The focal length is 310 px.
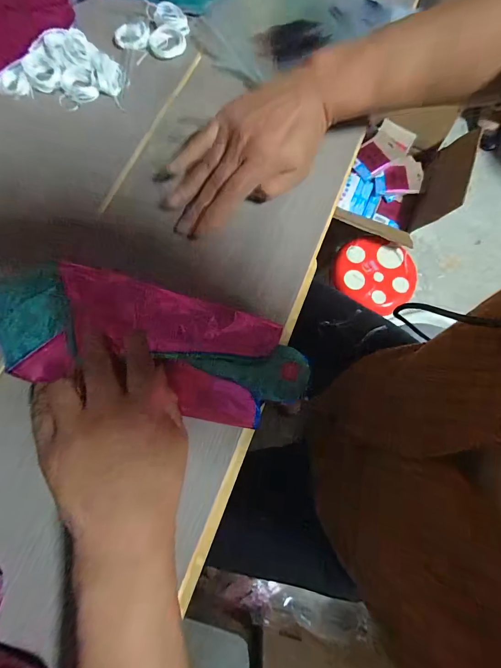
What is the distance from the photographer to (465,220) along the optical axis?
1149 mm

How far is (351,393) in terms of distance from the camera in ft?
1.540

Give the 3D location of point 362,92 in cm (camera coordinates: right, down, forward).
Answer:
(9.6, -20.6, 25.6)

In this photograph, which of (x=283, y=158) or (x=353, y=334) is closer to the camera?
(x=283, y=158)

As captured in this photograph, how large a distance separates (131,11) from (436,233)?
1.168 m

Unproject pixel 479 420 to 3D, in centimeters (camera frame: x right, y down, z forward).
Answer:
(30.7, 11.6, 41.1)

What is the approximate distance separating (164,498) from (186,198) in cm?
24.1

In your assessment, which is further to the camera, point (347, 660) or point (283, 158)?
point (347, 660)

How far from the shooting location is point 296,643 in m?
0.776

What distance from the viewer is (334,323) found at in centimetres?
54.6

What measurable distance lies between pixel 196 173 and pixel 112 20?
0.884 feet

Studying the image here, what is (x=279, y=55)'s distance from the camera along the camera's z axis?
13.18 inches

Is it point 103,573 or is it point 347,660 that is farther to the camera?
point 347,660

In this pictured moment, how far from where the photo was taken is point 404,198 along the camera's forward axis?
0.980m

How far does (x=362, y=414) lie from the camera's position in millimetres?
457

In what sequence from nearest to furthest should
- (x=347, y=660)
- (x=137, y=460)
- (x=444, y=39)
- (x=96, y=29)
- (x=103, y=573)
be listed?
(x=103, y=573)
(x=137, y=460)
(x=444, y=39)
(x=96, y=29)
(x=347, y=660)

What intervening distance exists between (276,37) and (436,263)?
1047 mm

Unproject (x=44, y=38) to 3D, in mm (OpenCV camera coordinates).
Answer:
(-216, -310, 324)

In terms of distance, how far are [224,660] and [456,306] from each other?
1131 millimetres

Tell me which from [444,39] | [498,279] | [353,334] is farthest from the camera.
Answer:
[498,279]

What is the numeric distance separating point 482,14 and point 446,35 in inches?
0.95

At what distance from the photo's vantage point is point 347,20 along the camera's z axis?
13.59 inches

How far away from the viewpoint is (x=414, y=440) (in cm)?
43.5
